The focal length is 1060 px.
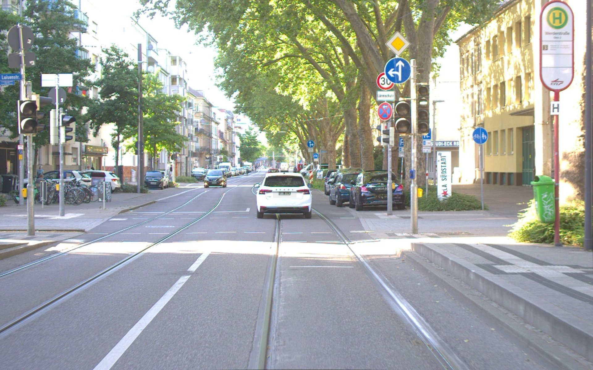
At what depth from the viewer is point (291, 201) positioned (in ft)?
104

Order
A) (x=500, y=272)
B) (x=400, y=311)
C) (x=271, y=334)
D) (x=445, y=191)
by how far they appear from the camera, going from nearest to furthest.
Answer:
(x=271, y=334), (x=400, y=311), (x=500, y=272), (x=445, y=191)

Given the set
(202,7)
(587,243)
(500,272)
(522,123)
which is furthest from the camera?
(522,123)

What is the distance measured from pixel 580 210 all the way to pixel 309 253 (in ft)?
16.4

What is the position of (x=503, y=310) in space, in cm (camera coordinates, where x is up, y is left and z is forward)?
(-127, -207, 1046)

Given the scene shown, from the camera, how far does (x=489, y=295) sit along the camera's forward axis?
1136 cm

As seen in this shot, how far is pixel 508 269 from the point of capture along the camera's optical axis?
12.7 meters

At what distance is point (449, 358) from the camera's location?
861cm

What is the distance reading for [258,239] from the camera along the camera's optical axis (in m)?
23.2

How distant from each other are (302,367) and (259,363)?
0.35 m

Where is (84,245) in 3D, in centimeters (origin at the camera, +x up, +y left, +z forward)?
(-129, 424, 2134)

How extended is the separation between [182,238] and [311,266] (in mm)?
7360

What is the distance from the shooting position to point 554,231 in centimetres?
1735

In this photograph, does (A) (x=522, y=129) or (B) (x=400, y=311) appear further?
(A) (x=522, y=129)

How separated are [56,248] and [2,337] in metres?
10.8

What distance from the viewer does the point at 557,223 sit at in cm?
1615

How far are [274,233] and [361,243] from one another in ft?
13.3

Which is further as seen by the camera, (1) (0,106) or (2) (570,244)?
(1) (0,106)

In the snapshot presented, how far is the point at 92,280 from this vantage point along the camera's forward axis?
15015 mm

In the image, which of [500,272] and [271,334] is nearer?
[271,334]

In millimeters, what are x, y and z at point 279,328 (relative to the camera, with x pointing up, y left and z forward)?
(-1461, 155, 10573)

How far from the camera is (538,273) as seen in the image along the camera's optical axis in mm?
12212

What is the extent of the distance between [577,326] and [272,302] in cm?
500
